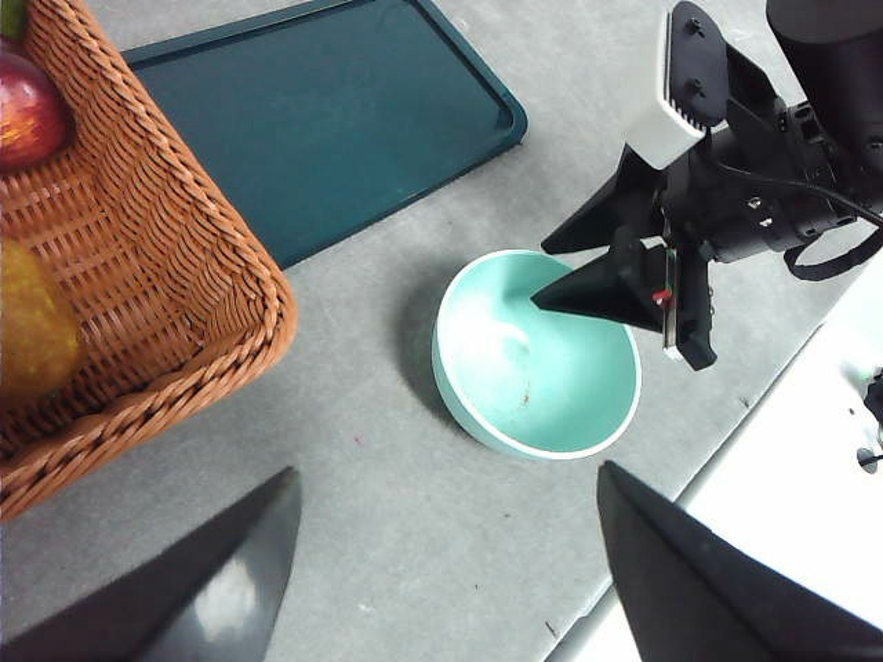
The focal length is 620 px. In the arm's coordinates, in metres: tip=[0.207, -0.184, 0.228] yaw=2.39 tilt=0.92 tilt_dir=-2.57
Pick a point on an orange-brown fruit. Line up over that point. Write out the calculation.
Orange-brown fruit: at (29, 323)
Spot straight below the gripper: (319, 608)
Offset right in the picture ~ -0.131 m
Offset up in the picture ~ 0.092 m
Picture right, in the arm's axes = (cos(yaw), sin(yaw)) = (cos(2.39), sin(2.39)) = (-0.731, 0.683)
Picture up, in the arm's axes = (-sin(yaw), cos(yaw)) = (-0.683, -0.731)
Move = offset right * picture right + offset up * picture up = -0.131 * (-0.731, 0.683) + 0.092 * (-0.683, -0.731) = (0.033, -0.157) m
Goal = tip + move = (0.207, -0.184) + (0.033, -0.157) = (0.240, -0.341) m
Distance to move = sqrt(0.033**2 + (-0.157)**2) = 0.160 m
Already lined up (within 0.02 m)? 0.160 >= 0.02, so no
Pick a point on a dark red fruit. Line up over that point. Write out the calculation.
Dark red fruit: at (29, 119)
Spot straight below the gripper: (319, 608)
Offset right in the picture ~ -0.159 m
Offset up in the picture ~ 0.191 m
Picture right, in the arm's axes = (cos(yaw), sin(yaw)) = (cos(2.39), sin(2.39)) = (-0.731, 0.683)
Picture up, in the arm's axes = (-sin(yaw), cos(yaw)) = (-0.683, -0.731)
Move = offset right * picture right + offset up * picture up = -0.159 * (-0.731, 0.683) + 0.191 * (-0.683, -0.731) = (-0.014, -0.248) m
Goal = tip + move = (0.207, -0.184) + (-0.014, -0.248) = (0.193, -0.432) m
Distance to move = sqrt((-0.014)**2 + (-0.248)**2) = 0.248 m
Already lined up (within 0.02 m)? 0.248 >= 0.02, so no
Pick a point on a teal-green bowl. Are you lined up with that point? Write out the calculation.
Teal-green bowl: at (540, 371)
Spot straight below the gripper: (319, 608)
Offset right in the picture ~ 0.124 m
Offset up in the picture ~ 0.140 m
Picture right, in the arm's axes = (cos(yaw), sin(yaw)) = (cos(2.39), sin(2.39)) = (-0.731, 0.683)
Picture up, in the arm's axes = (-sin(yaw), cos(yaw)) = (-0.683, -0.731)
Move = offset right * picture right + offset up * picture up = 0.124 * (-0.731, 0.683) + 0.140 * (-0.683, -0.731) = (-0.186, -0.018) m
Goal = tip + move = (0.207, -0.184) + (-0.186, -0.018) = (0.021, -0.202) m
Distance to move = sqrt((-0.186)**2 + (-0.018)**2) = 0.187 m
Lined up (within 0.02 m)? 0.187 >= 0.02, so no
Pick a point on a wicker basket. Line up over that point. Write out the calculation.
Wicker basket: at (152, 248)
Spot straight below the gripper: (319, 608)
Offset right in the picture ~ -0.104 m
Offset up in the picture ~ 0.159 m
Picture right, in the arm's axes = (cos(yaw), sin(yaw)) = (cos(2.39), sin(2.39)) = (-0.731, 0.683)
Picture up, in the arm's axes = (-sin(yaw), cos(yaw)) = (-0.683, -0.731)
Move = offset right * picture right + offset up * picture up = -0.104 * (-0.731, 0.683) + 0.159 * (-0.683, -0.731) = (-0.033, -0.187) m
Goal = tip + move = (0.207, -0.184) + (-0.033, -0.187) = (0.174, -0.371) m
Distance to move = sqrt((-0.033)**2 + (-0.187)**2) = 0.190 m
Already lined up (within 0.02 m)? 0.190 >= 0.02, so no
